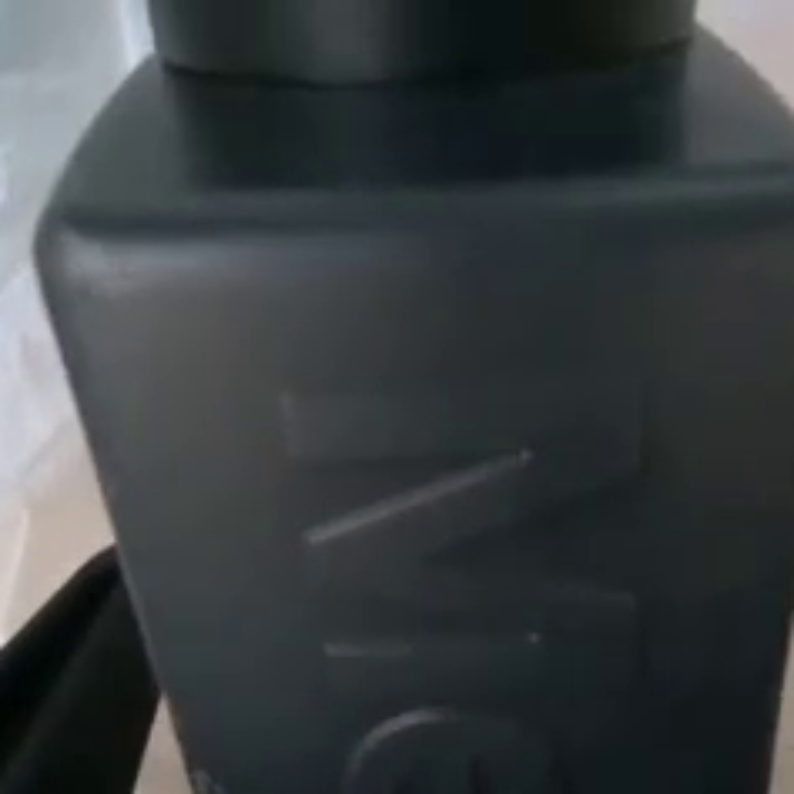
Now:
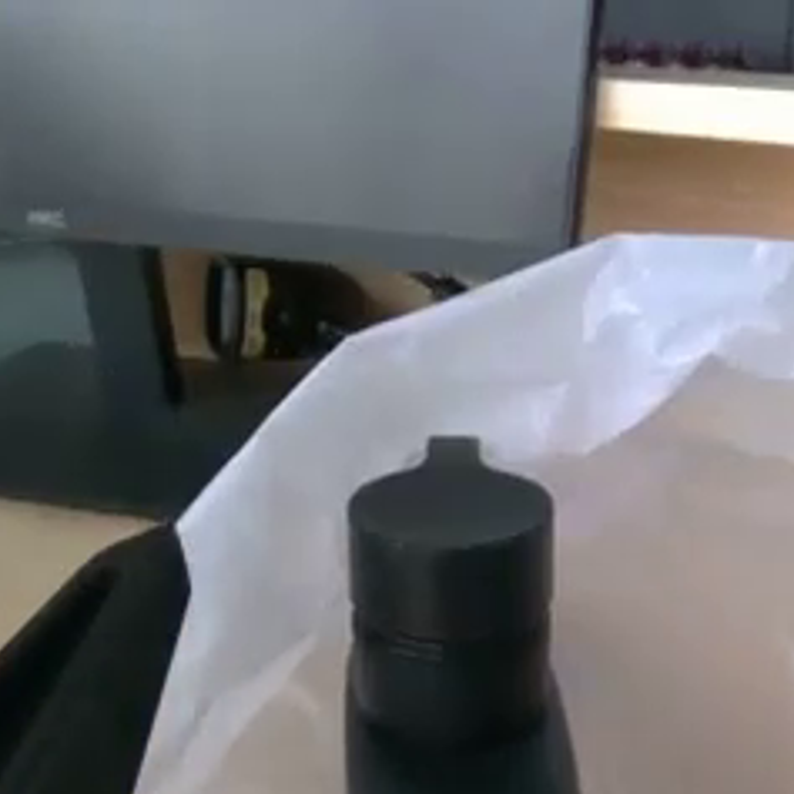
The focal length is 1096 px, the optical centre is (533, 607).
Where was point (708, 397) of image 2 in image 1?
out of view
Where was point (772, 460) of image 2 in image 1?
out of view
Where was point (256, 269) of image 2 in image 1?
out of view
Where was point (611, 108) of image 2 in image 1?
out of view
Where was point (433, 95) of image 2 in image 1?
out of view
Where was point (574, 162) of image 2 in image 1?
out of view
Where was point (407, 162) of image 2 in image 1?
out of view
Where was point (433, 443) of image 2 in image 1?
out of view
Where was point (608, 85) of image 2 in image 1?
out of view
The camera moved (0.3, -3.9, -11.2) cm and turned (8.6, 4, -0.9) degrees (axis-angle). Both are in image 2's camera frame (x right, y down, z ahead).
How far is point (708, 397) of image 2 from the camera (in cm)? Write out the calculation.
Same point in image 1: out of view, so can't triangulate
Depth: about 21.0 cm
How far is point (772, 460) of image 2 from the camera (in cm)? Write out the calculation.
Same point in image 1: out of view, so can't triangulate
Depth: about 25.6 cm
